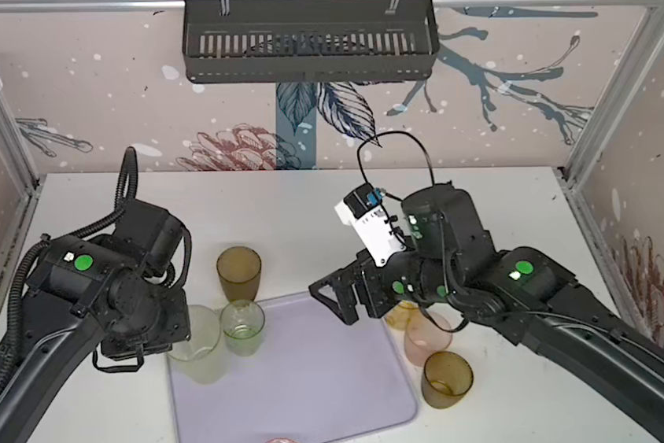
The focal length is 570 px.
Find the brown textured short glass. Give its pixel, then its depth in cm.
(446, 378), 89.9 cm
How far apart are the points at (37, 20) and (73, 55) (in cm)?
8.2
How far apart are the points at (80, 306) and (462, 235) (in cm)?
36.1
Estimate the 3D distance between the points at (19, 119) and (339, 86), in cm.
64.8
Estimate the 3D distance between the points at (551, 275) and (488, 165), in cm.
77.3
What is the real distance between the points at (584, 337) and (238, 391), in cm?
56.8
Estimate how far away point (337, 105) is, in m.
1.15
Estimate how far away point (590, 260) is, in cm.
109.5
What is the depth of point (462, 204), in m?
0.56
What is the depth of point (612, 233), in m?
1.13
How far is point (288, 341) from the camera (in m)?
0.97
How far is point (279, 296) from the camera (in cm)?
103.1
